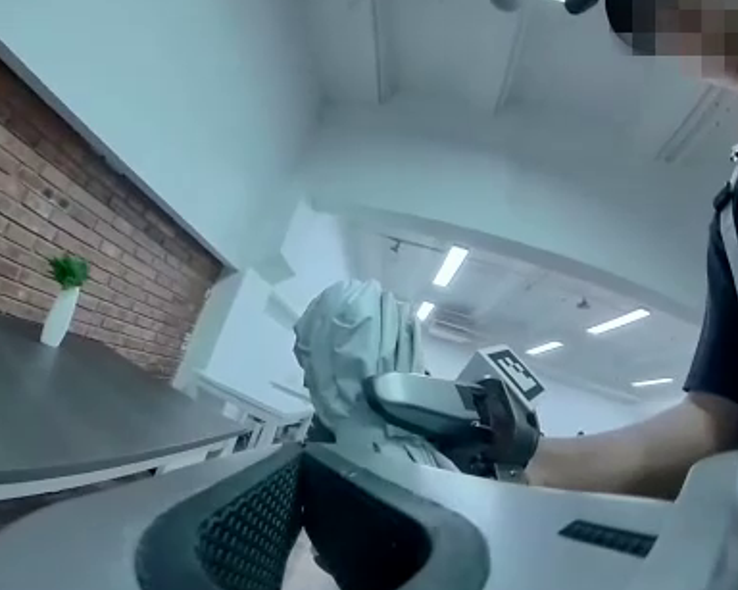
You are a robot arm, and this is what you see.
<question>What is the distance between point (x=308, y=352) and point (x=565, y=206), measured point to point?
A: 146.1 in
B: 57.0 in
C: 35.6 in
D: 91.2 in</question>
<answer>D</answer>
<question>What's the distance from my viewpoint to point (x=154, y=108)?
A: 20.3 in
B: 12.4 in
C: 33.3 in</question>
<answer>C</answer>
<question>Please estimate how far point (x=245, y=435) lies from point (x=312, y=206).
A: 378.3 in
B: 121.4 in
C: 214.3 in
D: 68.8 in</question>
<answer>D</answer>
